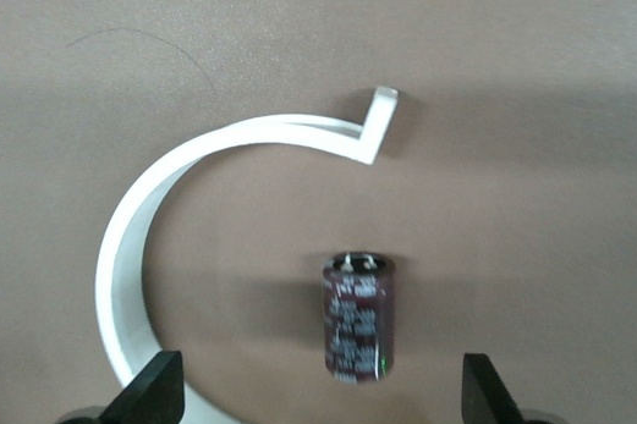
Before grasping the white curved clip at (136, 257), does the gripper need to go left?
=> yes
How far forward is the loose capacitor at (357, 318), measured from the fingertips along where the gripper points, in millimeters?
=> 22
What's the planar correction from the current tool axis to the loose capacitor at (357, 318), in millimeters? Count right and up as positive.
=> [12, 15]
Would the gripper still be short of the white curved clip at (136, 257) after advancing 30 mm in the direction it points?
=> yes
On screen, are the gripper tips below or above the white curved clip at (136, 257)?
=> below
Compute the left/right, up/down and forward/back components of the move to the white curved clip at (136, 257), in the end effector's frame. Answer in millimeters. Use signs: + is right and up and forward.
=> [-86, 33, 49]
